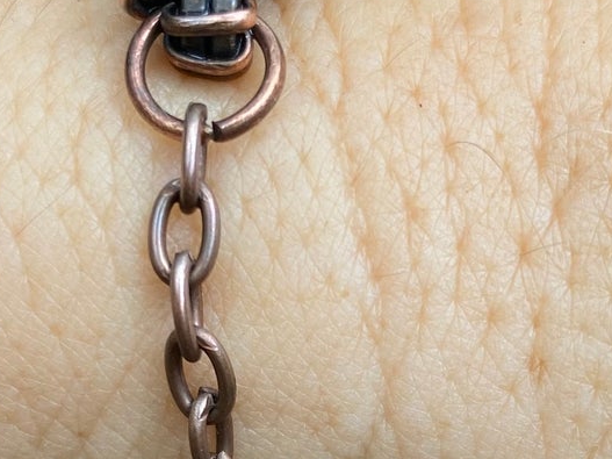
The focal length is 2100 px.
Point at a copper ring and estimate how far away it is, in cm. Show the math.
Position in the image: (221, 122)
Endpoints: (128, 80), (282, 87)
Apparent size = sqrt((282 - 128)^2 + (87 - 80)^2) = 154 px
Real size: about 1.1 cm
Distance = focal length * real size / apparent size = 2100 * 1.1 / 154 = 15.0 cm
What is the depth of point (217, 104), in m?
0.160
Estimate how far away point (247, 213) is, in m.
0.163
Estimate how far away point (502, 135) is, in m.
0.164
